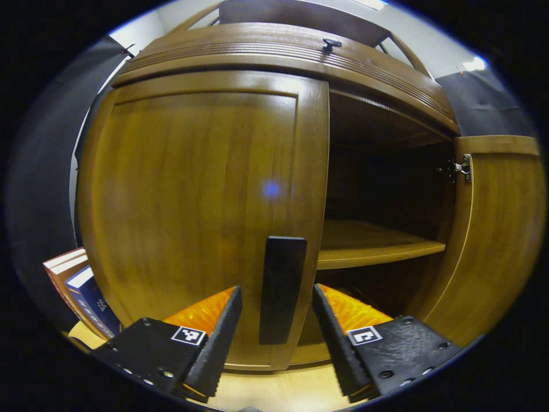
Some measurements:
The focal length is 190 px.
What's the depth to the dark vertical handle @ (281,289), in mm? ~136mm
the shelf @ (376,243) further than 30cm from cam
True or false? false
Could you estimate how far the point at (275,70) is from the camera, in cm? ~13.1cm
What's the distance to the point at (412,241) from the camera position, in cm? ~23.7cm
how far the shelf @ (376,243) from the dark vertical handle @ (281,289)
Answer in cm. ~18.1cm
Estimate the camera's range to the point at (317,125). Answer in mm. ~143mm
